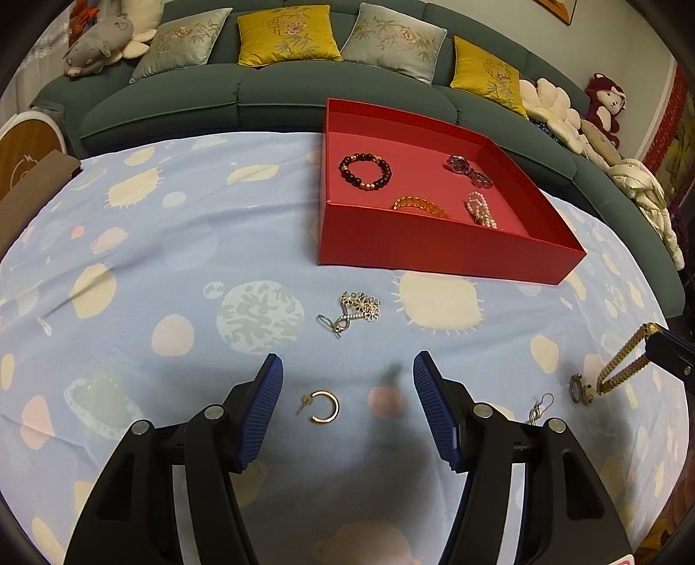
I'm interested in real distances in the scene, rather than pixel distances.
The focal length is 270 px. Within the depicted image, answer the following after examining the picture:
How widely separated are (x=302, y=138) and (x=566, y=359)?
36.1cm

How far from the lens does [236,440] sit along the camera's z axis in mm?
66

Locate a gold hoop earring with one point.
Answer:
(323, 407)

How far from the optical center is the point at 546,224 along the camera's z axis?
228 millimetres

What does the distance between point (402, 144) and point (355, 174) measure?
0.127m

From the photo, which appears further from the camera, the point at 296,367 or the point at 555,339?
the point at 555,339

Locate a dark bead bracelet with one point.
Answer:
(365,171)

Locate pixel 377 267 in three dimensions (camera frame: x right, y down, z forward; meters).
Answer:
(0.019, -0.017, 0.180)

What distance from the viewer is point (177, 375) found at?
118 millimetres

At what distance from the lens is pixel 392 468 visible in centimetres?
11.1

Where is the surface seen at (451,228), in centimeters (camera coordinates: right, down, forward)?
(6.2, -3.9, 15.2)

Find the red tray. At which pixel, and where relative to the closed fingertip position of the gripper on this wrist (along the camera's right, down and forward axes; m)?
(434, 248), offset (0.055, -0.063, 0.036)

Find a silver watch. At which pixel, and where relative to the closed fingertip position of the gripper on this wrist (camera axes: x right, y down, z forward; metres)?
[465, 167], offset (0.151, -0.195, 0.168)

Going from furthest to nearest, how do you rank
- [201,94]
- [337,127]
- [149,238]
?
[201,94]
[337,127]
[149,238]

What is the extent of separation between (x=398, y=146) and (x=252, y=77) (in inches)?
26.11

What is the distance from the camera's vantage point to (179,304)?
0.466 feet

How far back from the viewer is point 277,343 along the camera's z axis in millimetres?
141

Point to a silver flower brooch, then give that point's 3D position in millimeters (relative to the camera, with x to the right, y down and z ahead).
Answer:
[358,309], at (6, 10, 161)

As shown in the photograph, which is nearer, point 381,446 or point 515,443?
point 515,443

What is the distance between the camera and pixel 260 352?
13.6 centimetres

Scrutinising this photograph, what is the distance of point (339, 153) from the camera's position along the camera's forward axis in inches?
10.72

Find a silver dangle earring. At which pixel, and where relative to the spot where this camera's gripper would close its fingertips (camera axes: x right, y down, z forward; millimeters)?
(541, 407), offset (133, 44, 8)

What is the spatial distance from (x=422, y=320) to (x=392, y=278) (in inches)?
1.37
